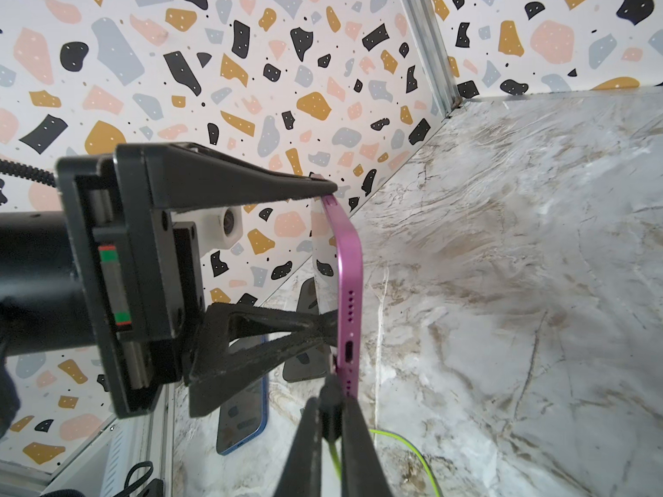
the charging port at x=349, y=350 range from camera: 9.8 centimetres
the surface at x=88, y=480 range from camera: 45.4 centimetres
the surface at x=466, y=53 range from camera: 52.6 centimetres
